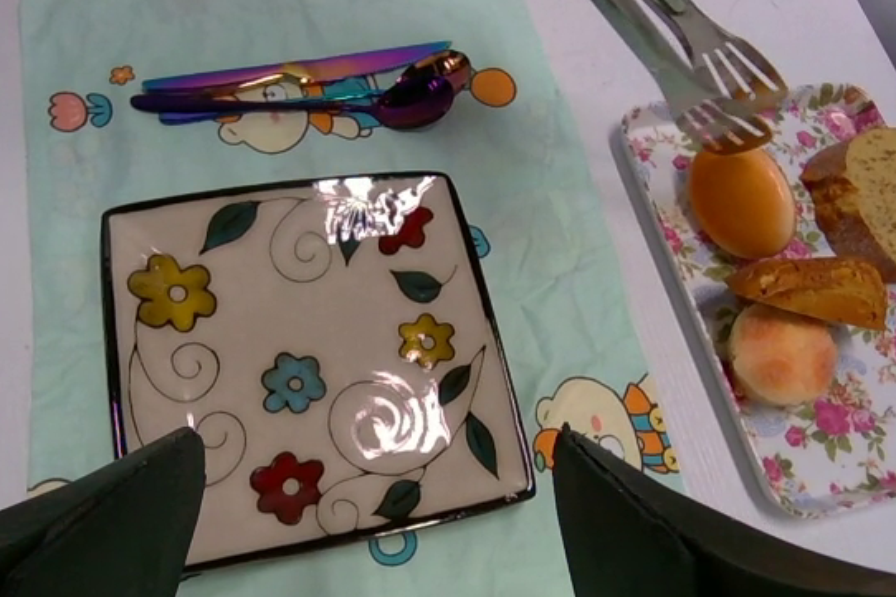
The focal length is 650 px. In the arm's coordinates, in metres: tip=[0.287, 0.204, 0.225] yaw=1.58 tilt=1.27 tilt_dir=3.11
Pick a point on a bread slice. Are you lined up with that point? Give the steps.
Bread slice: at (825, 288)
Going straight down, the gripper lands at: (334, 544)
Error right in the picture ≈ 0.273 m
Error up in the picture ≈ 0.146 m
Picture right, in the arm's axes = (cos(yaw), sin(yaw)) = (cos(1.58), sin(1.58)) = (-0.009, 1.000)
Picture up, in the arm's axes = (-sin(yaw), cos(yaw)) = (-1.000, -0.009)
Move = error right · picture right + error up · picture up = 0.273 · (-0.009, 1.000) + 0.146 · (-1.000, -0.009) = (-0.148, 0.272) m
Target = tip + move = (0.287, 0.204) + (-0.148, 0.272) = (0.139, 0.476) m
Length of the move = √((-0.148)² + 0.272²) = 0.310 m
Lined up (within 0.02 m)? 0.310 ≥ 0.02, so no
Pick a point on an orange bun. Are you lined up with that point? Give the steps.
Orange bun: at (741, 197)
Going straight down, the gripper lands at: (334, 544)
Error right in the picture ≈ 0.243 m
Error up in the picture ≈ 0.217 m
Picture right, in the arm's axes = (cos(yaw), sin(yaw)) = (cos(1.58), sin(1.58)) = (-0.009, 1.000)
Picture up, in the arm's axes = (-sin(yaw), cos(yaw)) = (-1.000, -0.009)
Move = error right · picture right + error up · picture up = 0.243 · (-0.009, 1.000) + 0.217 · (-1.000, -0.009) = (-0.219, 0.241) m
Target = tip + move = (0.287, 0.204) + (-0.219, 0.241) = (0.068, 0.445) m
Length of the move = √((-0.219)² + 0.241²) = 0.326 m
Lined up (within 0.02 m)? 0.326 ≥ 0.02, so no
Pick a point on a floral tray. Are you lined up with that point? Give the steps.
Floral tray: at (300, 321)
Going straight down, the gripper lands at: (334, 544)
Error right in the picture ≈ -0.026 m
Error up in the picture ≈ 0.125 m
Picture right, in the arm's axes = (cos(yaw), sin(yaw)) = (cos(1.58), sin(1.58)) = (-0.009, 1.000)
Picture up, in the arm's axes = (-sin(yaw), cos(yaw)) = (-1.000, -0.009)
Move = error right · picture right + error up · picture up = -0.026 · (-0.009, 1.000) + 0.125 · (-1.000, -0.009) = (-0.125, -0.027) m
Target = tip + move = (0.287, 0.204) + (-0.125, -0.027) = (0.162, 0.177) m
Length of the move = √((-0.125)² + (-0.027)²) = 0.128 m
Lined up (within 0.02 m)? 0.128 ≥ 0.02, so no
